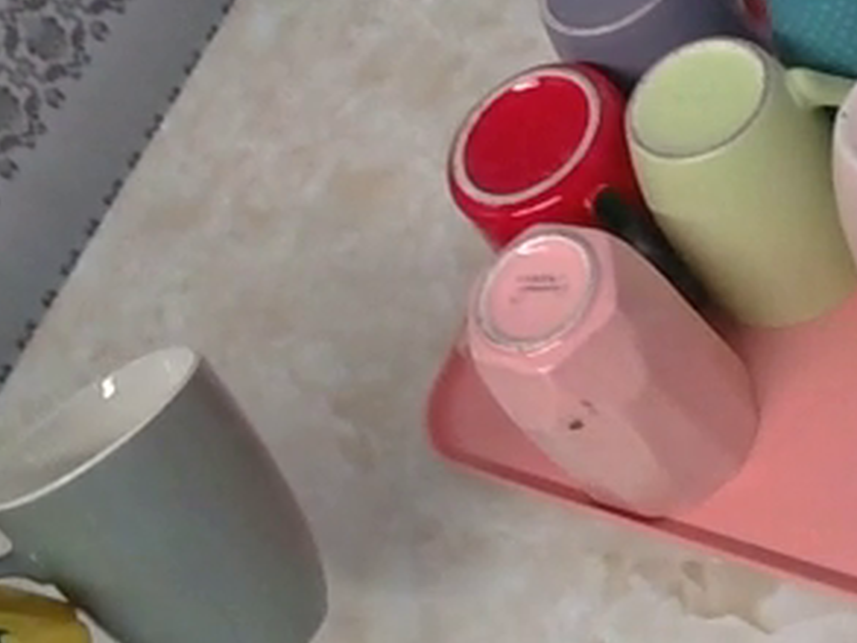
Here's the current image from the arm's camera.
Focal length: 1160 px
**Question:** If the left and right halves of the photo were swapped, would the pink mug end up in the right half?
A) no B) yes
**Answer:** A)

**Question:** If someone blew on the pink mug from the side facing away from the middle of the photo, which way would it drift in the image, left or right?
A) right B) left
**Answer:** B)

